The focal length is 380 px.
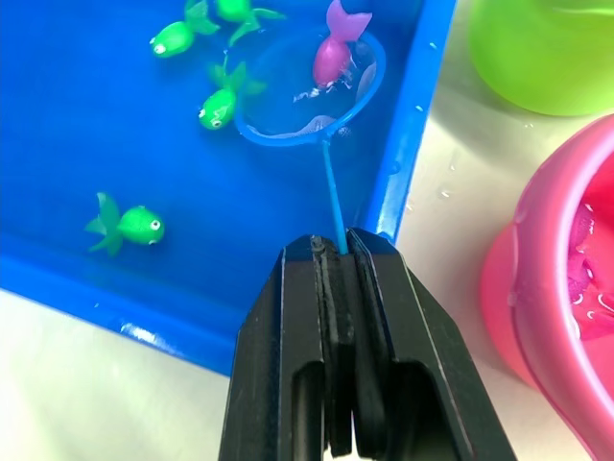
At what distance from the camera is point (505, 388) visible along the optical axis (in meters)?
0.161

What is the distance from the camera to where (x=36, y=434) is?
17.7 cm

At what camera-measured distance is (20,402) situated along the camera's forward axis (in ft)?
0.598

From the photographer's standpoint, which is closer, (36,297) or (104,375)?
(36,297)

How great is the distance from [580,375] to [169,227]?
0.160 meters

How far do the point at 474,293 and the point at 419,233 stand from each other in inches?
1.46

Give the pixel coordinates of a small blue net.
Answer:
(310, 93)

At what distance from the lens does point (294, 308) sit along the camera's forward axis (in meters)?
0.063

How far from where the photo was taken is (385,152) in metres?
0.111

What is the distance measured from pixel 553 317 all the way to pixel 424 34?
3.73 inches

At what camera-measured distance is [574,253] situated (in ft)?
0.541

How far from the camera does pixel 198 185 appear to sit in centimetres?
17.8

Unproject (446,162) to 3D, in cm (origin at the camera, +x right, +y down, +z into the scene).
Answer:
(7.0, -3.3, 19.0)

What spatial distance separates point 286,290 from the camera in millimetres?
67

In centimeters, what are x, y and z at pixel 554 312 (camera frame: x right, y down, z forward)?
(6.0, 2.1, 9.0)

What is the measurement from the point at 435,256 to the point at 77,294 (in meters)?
0.146

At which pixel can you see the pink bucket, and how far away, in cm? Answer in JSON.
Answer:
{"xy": [556, 308], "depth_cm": 9.0}

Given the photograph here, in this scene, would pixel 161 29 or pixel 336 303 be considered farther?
pixel 161 29

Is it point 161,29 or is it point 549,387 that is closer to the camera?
point 549,387
